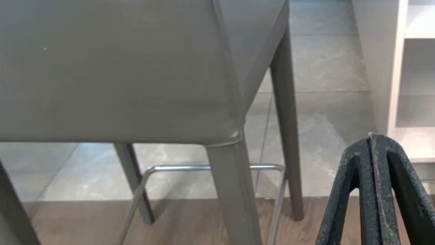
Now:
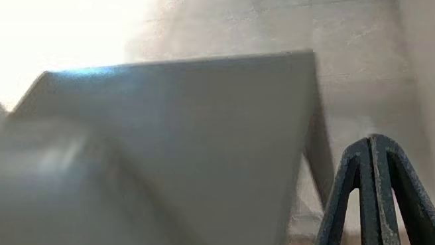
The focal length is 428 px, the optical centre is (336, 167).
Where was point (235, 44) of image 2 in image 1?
hidden
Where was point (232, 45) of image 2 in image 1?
hidden
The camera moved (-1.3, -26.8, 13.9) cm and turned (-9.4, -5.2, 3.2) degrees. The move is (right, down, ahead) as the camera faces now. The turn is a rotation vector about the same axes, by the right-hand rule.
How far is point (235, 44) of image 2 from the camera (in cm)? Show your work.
In image 1: hidden, so can't triangulate
Depth by eye ≈ 168.9 cm
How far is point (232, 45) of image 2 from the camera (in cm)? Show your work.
In image 1: hidden, so can't triangulate
Depth by eye ≈ 168.5 cm
